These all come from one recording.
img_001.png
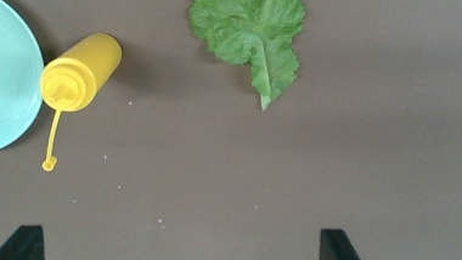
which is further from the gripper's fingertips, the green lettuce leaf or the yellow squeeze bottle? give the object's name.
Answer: The green lettuce leaf.
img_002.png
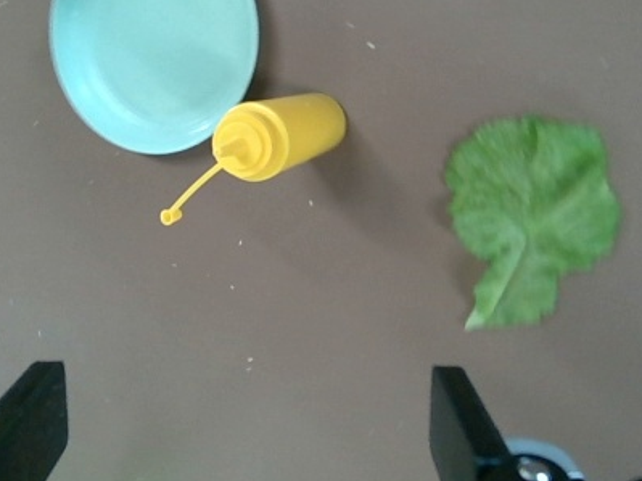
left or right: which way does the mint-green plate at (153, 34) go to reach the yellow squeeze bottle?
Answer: Right.
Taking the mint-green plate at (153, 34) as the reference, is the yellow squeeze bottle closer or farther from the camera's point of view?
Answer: Closer.
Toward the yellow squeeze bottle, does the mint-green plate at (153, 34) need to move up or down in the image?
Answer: Down.
